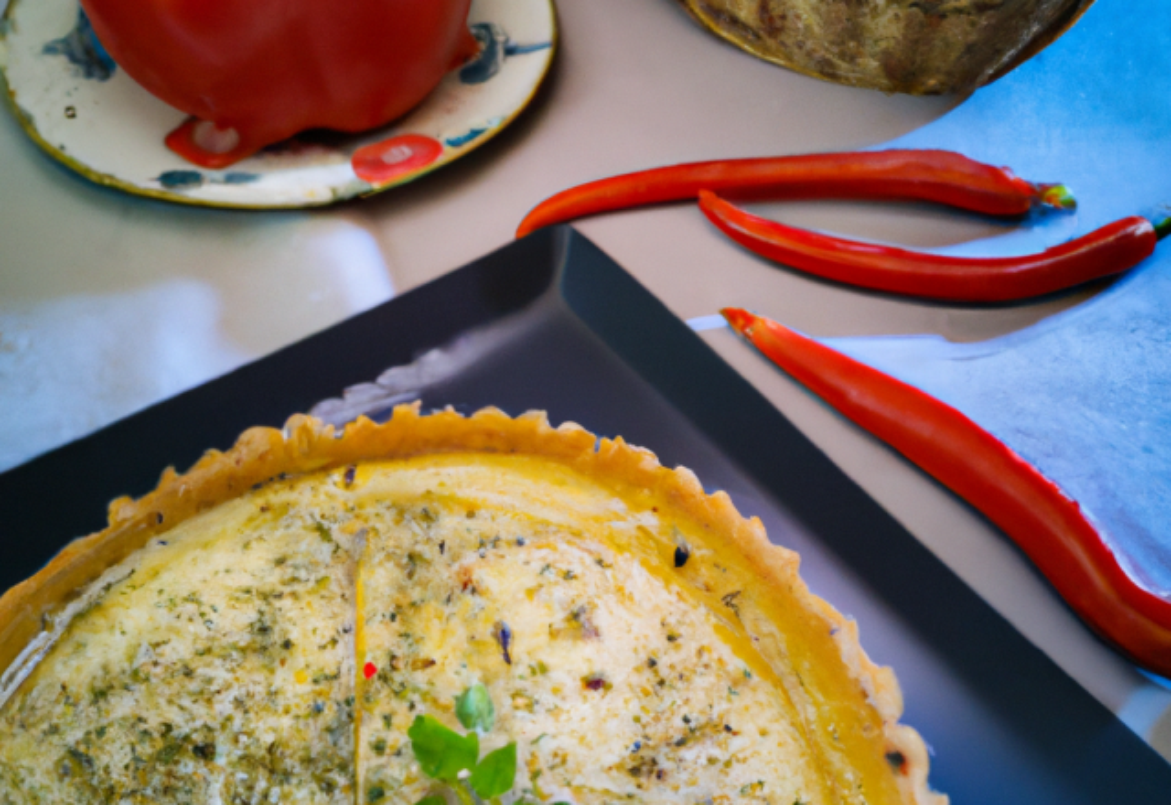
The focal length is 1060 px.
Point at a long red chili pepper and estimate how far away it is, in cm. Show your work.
Location: (813, 183)
Endpoints: (522, 222), (1065, 189)
Span in pixels = sqrt((1065 - 522)**2 + (222 - 189)**2) = 544 px
Actual span ~ 13.0 cm
Distance = focal length * actual span / span in pixels = 1060 * 13.0 / 544 = 25.3 cm
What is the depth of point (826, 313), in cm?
24.1
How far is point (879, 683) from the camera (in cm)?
17.8
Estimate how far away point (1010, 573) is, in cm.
20.6
